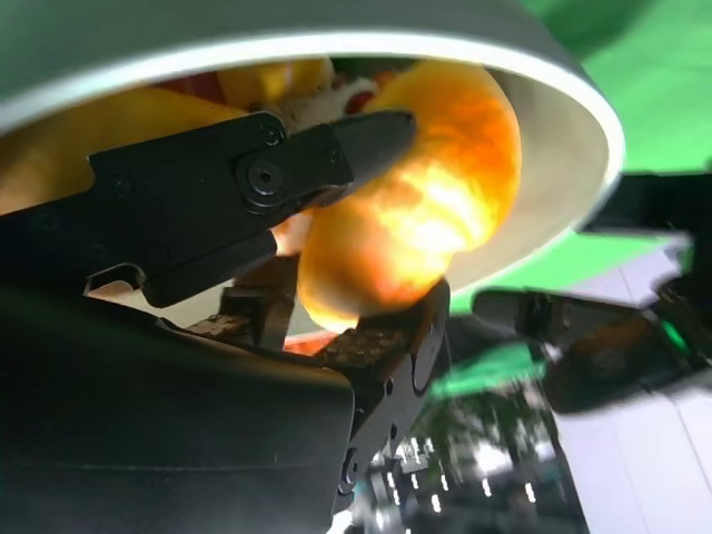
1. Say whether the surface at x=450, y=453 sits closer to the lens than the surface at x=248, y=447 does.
No.
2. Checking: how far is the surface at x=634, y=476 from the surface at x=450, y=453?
My estimate is 84.0 inches.
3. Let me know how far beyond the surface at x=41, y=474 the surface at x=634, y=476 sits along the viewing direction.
Estimated 78.5 inches.
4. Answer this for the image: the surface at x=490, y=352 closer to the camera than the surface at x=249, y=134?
No.
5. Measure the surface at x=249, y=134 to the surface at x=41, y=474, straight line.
Roughly 2.4 inches.
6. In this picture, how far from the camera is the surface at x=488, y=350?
41.0 inches or so.
